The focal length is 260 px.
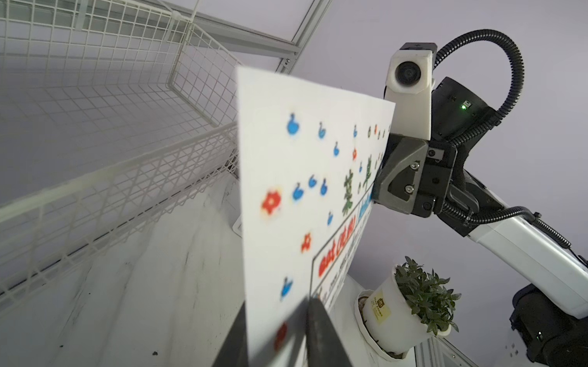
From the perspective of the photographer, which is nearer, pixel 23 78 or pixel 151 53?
pixel 23 78

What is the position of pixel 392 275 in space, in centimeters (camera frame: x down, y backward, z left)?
(21.3, -67.0, -24.2)

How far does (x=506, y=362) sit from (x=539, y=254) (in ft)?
0.703

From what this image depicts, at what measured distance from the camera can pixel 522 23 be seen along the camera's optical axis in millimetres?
535

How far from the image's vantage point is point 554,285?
0.346m

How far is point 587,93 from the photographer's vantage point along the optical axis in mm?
545

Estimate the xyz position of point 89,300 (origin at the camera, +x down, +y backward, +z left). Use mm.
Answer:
(166, -398, 310)

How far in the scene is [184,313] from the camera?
1.511 feet

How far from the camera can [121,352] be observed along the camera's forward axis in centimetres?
38.2

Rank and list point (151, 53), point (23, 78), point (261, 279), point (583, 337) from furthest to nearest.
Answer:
point (583, 337), point (151, 53), point (23, 78), point (261, 279)

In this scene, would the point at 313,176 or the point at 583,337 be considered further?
the point at 583,337

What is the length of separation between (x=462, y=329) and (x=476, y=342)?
0.171 feet

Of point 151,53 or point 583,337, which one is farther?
point 583,337

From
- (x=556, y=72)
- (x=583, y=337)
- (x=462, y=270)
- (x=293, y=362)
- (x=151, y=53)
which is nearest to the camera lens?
(x=293, y=362)

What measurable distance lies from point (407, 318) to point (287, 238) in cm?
65.1

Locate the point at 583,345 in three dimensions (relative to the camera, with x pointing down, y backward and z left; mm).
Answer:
(189, -350, -361)

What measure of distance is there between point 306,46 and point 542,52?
0.514 metres

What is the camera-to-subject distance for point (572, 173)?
1.972ft

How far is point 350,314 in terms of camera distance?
2.283 feet

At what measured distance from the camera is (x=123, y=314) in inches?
16.26

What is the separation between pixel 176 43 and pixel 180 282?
384 millimetres

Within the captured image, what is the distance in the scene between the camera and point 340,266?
145mm

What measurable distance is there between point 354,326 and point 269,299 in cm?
69.5
